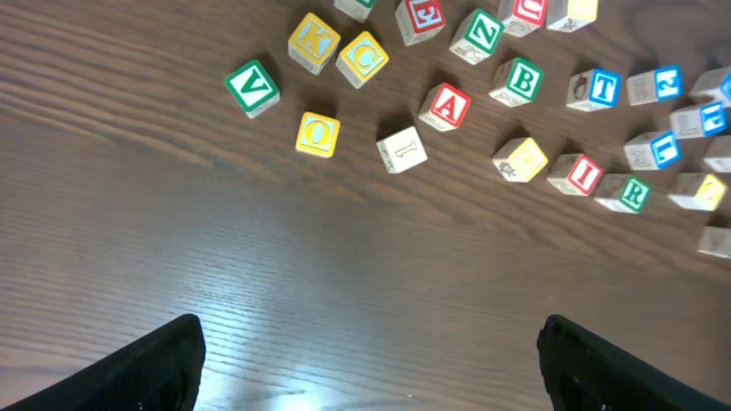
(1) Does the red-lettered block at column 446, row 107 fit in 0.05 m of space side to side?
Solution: Yes
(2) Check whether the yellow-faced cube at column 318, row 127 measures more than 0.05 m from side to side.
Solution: No
